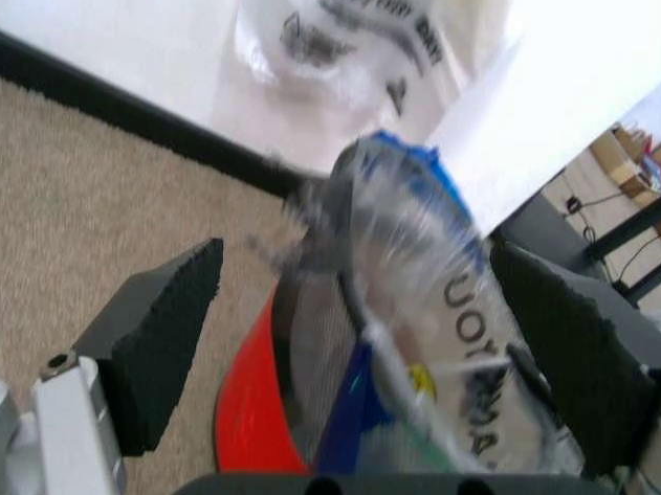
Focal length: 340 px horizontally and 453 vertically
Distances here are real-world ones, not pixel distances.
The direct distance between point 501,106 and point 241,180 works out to 43.6 cm.
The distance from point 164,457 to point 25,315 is 17.2 cm.
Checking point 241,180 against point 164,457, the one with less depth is point 164,457.
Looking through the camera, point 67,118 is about 43.5 cm away.
